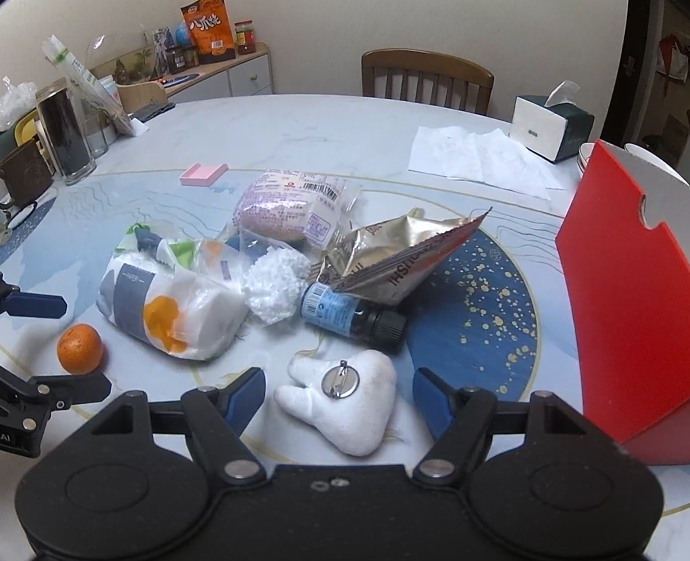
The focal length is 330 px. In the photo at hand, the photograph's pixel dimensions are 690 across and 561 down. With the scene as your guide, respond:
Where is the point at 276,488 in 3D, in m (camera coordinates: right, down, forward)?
(-0.012, 0.036, 0.048)

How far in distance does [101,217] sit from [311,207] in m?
0.268

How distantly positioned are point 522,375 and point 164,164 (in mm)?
455

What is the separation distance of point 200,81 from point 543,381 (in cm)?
94.9

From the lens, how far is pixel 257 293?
0.612 ft

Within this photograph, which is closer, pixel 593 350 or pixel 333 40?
pixel 593 350

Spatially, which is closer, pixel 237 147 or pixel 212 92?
pixel 237 147

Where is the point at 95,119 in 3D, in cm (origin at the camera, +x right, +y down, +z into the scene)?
(-43.4, -29.0, 40.3)

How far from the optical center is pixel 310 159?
35.6cm

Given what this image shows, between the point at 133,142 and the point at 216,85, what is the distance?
1.443 feet

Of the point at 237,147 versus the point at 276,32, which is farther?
the point at 276,32

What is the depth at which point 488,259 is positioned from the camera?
24.3cm

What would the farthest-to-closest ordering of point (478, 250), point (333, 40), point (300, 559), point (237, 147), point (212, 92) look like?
point (333, 40), point (212, 92), point (237, 147), point (478, 250), point (300, 559)

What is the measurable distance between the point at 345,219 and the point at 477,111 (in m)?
0.944

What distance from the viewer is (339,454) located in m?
0.148

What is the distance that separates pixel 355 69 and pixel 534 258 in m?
1.074

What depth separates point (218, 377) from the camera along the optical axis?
176mm

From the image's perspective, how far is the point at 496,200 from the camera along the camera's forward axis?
0.989 feet

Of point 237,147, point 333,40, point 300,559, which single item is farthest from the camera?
point 333,40

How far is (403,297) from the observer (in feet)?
0.598

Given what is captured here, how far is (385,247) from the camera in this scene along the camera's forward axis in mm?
174

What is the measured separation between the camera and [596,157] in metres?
0.186

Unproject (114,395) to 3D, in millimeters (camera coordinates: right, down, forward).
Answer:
(-146, 71, 162)
